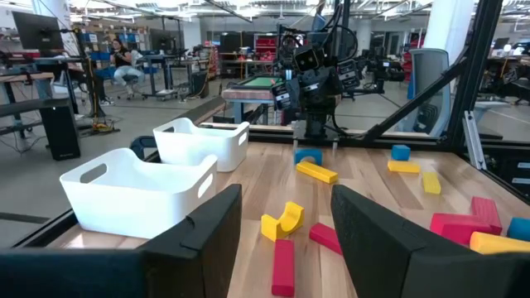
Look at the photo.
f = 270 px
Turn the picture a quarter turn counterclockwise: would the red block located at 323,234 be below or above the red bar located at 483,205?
Below.

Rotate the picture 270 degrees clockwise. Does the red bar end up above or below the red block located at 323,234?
Above.

